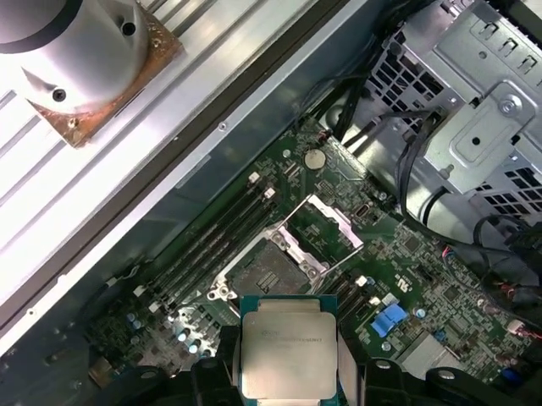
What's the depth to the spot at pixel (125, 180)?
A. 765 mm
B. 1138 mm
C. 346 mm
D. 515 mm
C
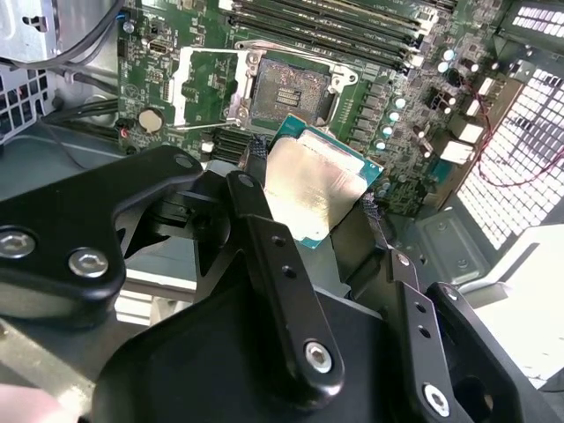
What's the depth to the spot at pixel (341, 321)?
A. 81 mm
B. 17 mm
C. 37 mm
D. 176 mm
A
